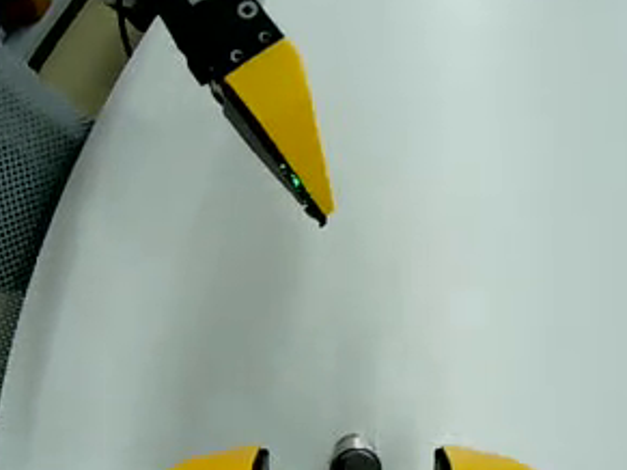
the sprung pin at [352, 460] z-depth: 5 inches
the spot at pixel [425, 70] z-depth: 10 inches
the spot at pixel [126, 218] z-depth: 9 inches
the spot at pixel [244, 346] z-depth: 8 inches
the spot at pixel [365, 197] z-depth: 8 inches
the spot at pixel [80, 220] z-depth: 9 inches
